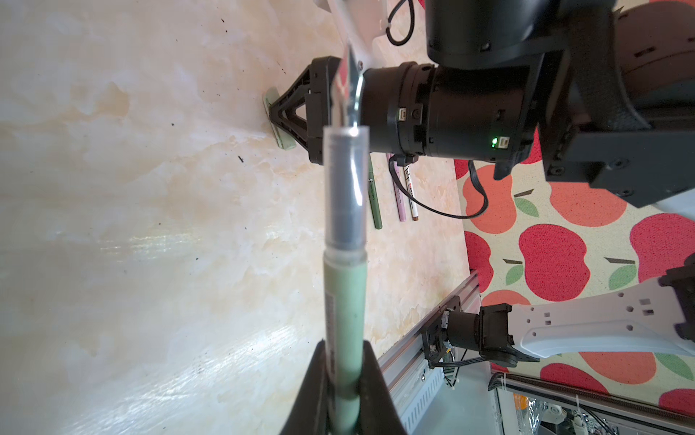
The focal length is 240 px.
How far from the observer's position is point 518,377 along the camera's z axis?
26.78 inches

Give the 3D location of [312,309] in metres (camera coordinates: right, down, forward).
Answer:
(-0.032, 0.097, 0.261)

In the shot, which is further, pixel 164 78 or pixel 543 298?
pixel 543 298

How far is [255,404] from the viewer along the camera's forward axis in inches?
8.01

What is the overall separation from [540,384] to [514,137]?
0.816 m

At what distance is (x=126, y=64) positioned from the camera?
16.8 cm

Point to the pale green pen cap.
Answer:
(285, 143)

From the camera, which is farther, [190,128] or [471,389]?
[471,389]

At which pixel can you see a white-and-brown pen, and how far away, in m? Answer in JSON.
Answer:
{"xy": [411, 192], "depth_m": 0.464}

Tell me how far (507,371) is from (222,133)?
914 mm

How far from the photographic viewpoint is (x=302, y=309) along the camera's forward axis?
0.251m

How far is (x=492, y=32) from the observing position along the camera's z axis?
0.104 meters

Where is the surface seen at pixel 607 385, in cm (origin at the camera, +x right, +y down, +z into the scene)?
(63.4, 38.6, 58.1)

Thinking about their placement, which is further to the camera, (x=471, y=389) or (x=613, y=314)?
(x=471, y=389)

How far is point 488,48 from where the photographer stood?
0.355 ft

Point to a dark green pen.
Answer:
[374, 199]

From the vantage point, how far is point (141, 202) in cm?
16.5

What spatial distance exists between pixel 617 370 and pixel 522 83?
817 mm

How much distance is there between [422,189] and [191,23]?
1.455 ft

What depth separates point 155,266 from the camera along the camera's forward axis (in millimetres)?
166
